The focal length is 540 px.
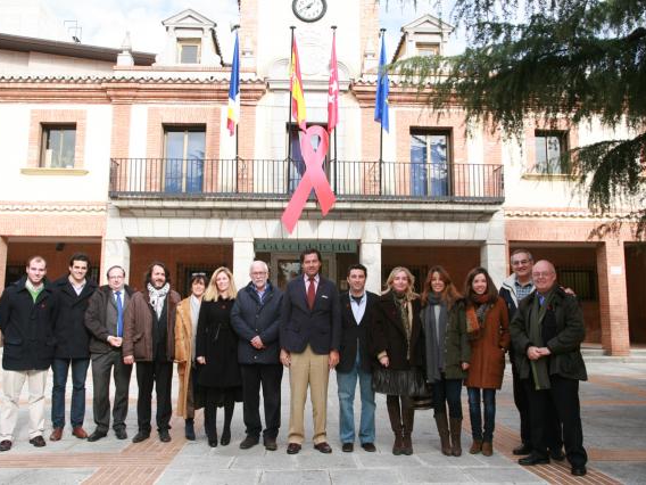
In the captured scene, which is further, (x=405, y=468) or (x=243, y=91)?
(x=243, y=91)

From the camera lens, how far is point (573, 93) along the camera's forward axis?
16.8 ft

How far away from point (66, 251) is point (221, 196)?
21.7 feet

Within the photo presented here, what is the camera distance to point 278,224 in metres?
12.9

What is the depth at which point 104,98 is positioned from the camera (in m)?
13.5

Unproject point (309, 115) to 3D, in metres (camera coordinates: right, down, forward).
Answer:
(-0.34, -3.24, 13.82)

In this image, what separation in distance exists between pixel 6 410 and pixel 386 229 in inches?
366

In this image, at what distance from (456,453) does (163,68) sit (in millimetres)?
12244

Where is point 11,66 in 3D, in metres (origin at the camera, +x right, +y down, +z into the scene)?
(-9.77, -5.52, 16.77)

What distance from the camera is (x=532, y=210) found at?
1357 cm

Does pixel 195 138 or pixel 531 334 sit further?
pixel 195 138

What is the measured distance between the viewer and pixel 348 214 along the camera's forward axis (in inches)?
511

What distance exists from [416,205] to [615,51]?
27.0ft

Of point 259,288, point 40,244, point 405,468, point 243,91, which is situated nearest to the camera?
point 405,468

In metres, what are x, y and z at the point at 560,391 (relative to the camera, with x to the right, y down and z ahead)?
(2.02, 1.26, 4.65)

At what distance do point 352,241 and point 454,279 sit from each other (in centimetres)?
454

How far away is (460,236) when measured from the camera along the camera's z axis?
43.2 feet

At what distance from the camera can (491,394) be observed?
4949mm

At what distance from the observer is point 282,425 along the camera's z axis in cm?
623

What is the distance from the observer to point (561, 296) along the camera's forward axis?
4.79m

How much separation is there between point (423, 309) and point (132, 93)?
36.0ft

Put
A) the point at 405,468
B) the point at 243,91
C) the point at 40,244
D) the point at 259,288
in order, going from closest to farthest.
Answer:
the point at 405,468 → the point at 259,288 → the point at 243,91 → the point at 40,244

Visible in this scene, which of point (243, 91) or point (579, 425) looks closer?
point (579, 425)
